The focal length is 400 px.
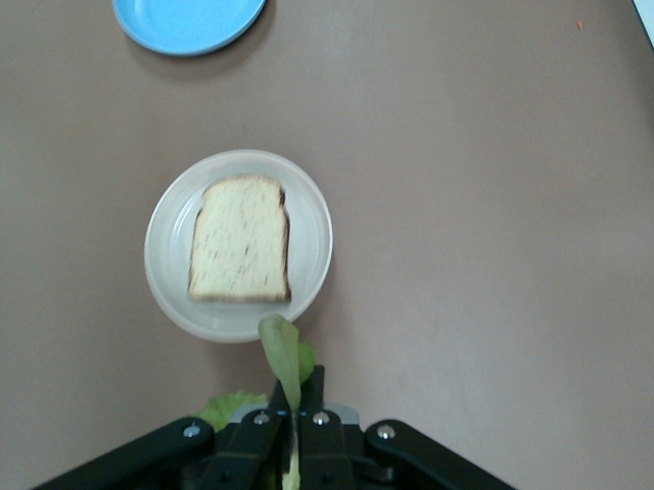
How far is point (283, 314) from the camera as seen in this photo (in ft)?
1.303

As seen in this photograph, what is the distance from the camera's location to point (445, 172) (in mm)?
426

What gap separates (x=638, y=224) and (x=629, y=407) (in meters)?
0.179

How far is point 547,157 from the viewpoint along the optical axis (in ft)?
1.374

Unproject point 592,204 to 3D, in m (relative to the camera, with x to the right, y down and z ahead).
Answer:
(0.271, -0.044, 0.405)

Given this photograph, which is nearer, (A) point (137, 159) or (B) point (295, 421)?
(B) point (295, 421)

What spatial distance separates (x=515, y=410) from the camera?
373mm

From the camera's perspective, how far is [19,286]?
445mm

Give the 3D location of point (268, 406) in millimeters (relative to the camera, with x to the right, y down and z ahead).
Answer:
(-20, 51, 125)

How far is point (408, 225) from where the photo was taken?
418 mm

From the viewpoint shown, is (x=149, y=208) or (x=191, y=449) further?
(x=149, y=208)

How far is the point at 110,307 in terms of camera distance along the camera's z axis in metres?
0.430

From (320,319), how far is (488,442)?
7.79 inches

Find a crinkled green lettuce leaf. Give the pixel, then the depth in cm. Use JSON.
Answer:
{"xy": [282, 359], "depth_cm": 15.2}

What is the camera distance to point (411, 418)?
380 millimetres

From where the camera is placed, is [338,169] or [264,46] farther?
[264,46]

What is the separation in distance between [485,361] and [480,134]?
0.241 m

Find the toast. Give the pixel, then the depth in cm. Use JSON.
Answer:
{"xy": [242, 254], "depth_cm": 41.1}

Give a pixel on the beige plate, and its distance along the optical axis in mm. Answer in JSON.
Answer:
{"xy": [312, 260], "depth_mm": 410}

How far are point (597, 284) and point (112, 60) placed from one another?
0.612m
